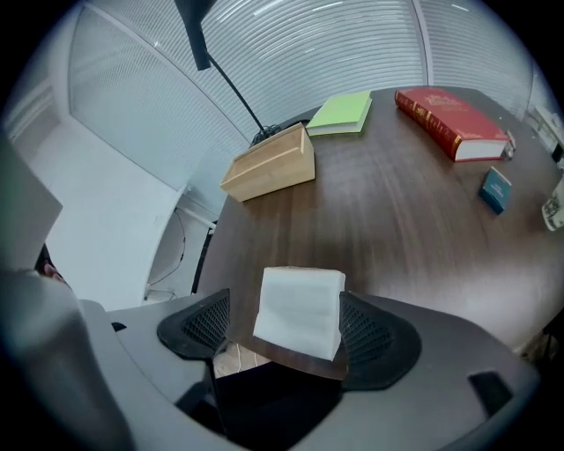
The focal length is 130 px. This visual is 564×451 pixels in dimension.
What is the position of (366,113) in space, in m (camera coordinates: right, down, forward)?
(0.239, -0.325, 0.275)

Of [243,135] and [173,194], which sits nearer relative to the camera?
[243,135]

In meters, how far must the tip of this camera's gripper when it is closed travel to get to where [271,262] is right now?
0.132

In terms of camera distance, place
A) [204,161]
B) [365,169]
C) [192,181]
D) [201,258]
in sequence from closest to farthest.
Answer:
[365,169], [204,161], [192,181], [201,258]

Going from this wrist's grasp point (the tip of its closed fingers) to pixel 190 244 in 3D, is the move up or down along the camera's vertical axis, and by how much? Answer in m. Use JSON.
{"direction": "down", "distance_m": 0.173}

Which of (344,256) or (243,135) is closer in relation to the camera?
(344,256)

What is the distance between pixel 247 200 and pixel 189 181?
3.817 ft

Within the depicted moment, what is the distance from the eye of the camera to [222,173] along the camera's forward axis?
1.017 m

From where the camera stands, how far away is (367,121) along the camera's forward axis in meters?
0.269

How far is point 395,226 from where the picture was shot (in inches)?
6.13

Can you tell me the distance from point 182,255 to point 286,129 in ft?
5.339

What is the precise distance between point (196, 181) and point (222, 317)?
138.7 centimetres

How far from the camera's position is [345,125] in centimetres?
27.3

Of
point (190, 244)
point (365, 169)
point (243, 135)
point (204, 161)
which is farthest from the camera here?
point (190, 244)

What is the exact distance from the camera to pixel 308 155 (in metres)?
0.256

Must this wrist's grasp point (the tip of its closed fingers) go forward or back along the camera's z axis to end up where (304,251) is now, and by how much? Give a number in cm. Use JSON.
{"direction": "forward", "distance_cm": 10.8}

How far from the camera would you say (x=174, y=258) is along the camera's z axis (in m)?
1.205

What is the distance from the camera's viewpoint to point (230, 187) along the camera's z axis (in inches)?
12.54

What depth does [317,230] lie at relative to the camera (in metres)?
0.219

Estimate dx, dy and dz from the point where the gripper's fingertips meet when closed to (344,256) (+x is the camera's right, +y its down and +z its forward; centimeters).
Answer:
(9.5, -0.9, 7.3)

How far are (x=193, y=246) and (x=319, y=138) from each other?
69.67 inches

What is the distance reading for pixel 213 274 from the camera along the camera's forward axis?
309 mm

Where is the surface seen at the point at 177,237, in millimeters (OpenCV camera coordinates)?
(-1153, 122, 1240)

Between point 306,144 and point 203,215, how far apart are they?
1.682m

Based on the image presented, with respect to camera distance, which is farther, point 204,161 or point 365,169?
point 204,161

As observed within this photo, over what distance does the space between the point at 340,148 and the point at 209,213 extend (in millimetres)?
1729

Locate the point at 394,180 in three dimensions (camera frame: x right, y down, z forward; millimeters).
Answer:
(189, -78, 180)
